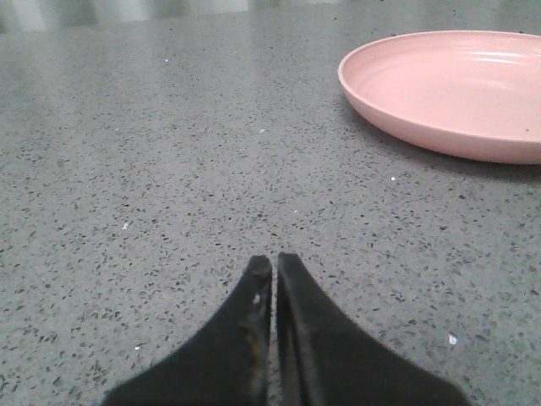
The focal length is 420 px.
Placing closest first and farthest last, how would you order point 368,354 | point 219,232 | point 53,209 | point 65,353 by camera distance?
1. point 368,354
2. point 65,353
3. point 219,232
4. point 53,209

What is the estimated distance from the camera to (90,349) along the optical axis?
0.156 m

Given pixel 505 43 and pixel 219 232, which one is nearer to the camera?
pixel 219 232

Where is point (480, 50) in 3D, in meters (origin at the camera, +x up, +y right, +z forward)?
(0.116, 0.178, 0.358)

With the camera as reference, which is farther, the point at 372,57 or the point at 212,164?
the point at 372,57

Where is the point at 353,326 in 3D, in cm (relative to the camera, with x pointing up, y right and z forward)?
(-2.5, 1.5, 7.6)

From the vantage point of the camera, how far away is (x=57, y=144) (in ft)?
0.973

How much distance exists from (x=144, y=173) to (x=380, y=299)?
0.159 meters

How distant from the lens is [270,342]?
0.093 meters

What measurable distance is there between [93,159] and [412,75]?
255 millimetres

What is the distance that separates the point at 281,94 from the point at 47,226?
0.676ft

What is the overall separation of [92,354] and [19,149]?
19.9 centimetres

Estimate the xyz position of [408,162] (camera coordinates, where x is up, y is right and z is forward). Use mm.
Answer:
(14, 81, 248)

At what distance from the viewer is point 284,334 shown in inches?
3.71

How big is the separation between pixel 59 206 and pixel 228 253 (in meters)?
0.107

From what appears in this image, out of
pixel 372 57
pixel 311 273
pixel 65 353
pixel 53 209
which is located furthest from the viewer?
pixel 372 57

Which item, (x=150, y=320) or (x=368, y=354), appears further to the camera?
(x=150, y=320)

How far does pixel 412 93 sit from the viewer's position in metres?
0.323

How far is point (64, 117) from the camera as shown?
1.097 feet

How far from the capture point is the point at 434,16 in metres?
0.526

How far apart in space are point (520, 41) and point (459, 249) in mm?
241

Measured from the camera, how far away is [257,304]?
3.31 inches

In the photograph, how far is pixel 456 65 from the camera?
35.3cm
